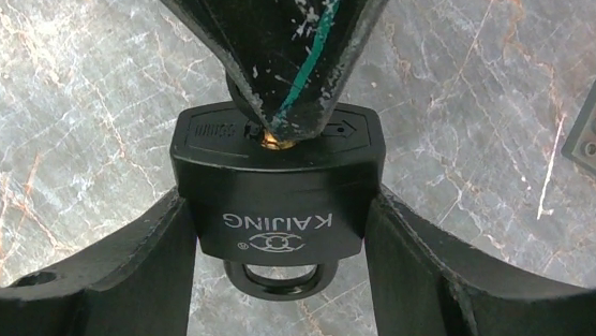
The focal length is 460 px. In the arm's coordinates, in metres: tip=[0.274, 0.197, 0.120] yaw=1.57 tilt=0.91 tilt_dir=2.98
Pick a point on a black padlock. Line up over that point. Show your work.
Black padlock: at (279, 201)
Going straight down, the gripper lands at: (283, 189)
Offset right in the picture ≈ -0.006 m
Offset up in the picture ≈ 0.000 m
Picture right, in the arm's axes = (cos(yaw), sin(yaw)) = (cos(1.57), sin(1.57)) = (0.001, 1.000)
Picture up, in the arm's axes = (-sin(yaw), cos(yaw)) = (-1.000, 0.001)
Move = offset right * picture right + offset up * picture up = -0.006 * (0.001, 1.000) + 0.000 * (-1.000, 0.001) = (0.000, -0.006) m
Goal = tip + move = (0.274, 0.197) + (0.000, -0.006) = (0.274, 0.191) m
Distance to move = sqrt(0.000^2 + (-0.006)^2) = 0.006 m
Lined up before moving (within 0.02 m)? 0.006 < 0.02, so yes
